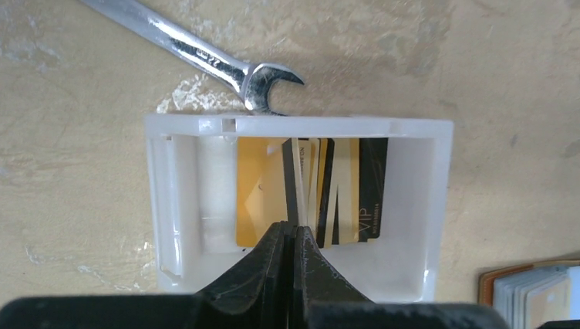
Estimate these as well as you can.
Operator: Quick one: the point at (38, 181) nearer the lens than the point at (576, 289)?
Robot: Yes
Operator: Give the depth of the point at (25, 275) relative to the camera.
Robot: 10.0 in
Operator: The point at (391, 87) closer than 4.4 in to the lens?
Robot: No
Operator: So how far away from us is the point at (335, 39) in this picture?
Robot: 9.7 in
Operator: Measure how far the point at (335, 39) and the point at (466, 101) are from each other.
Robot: 4.7 in
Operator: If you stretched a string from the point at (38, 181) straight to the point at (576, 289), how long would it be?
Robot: 18.0 in
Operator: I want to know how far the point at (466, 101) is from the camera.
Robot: 10.3 in
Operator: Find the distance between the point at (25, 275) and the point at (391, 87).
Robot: 12.3 in
